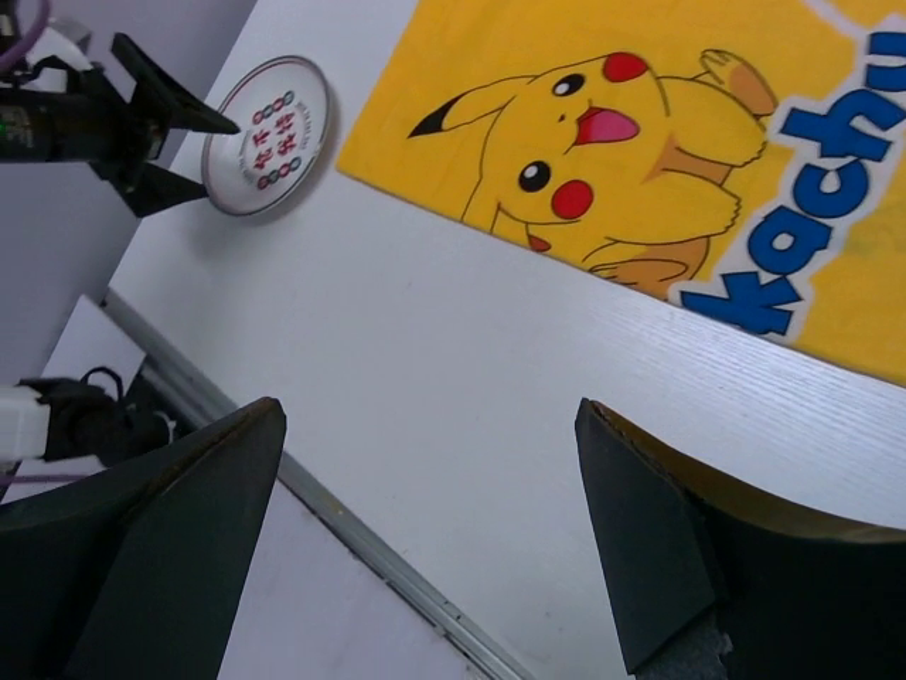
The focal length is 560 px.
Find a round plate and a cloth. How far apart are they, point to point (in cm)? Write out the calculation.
Round plate: at (278, 105), depth: about 66.4 cm
Cloth: at (700, 152), depth: about 42.0 cm
Gap across the image: about 42.4 cm
Depth gap = 66.4 - 42.0 = 24.4 cm
Straight-line distance = sqrt(gap across the image^2 + depth gap^2) = sqrt(42.4^2 + 24.4^2) = 48.9 cm
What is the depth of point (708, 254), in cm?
40.2
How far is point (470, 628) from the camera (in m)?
0.429
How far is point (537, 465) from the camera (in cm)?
43.0
